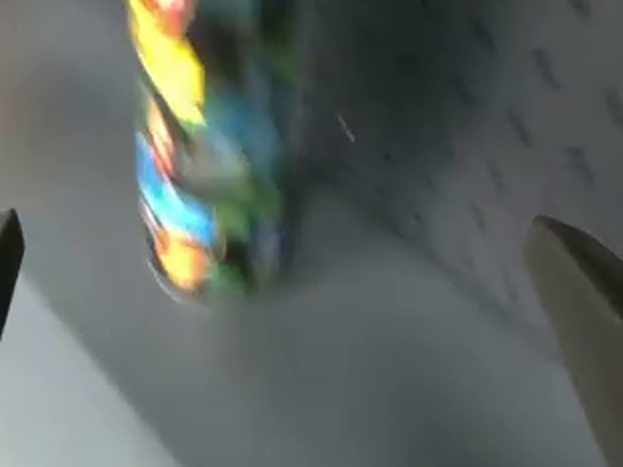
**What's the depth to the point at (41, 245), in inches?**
13.1 inches

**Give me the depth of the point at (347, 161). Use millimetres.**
346 millimetres

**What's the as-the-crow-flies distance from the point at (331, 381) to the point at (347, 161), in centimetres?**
11.4 centimetres

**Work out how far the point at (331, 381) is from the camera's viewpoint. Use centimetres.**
30.4 centimetres

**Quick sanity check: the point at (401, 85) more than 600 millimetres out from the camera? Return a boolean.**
False

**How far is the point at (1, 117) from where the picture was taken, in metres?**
0.390 metres

